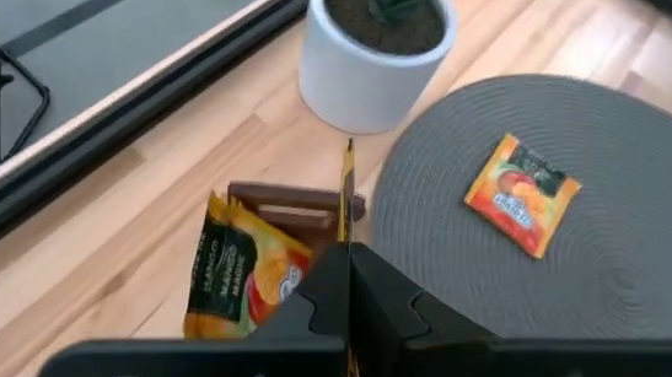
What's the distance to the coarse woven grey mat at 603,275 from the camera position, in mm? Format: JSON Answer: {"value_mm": 275}
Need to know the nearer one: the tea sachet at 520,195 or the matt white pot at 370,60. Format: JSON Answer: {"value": "matt white pot"}
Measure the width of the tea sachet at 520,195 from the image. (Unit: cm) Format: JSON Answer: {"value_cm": 6.5}
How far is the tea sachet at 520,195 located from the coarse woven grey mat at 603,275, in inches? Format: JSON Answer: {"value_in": 3.1}
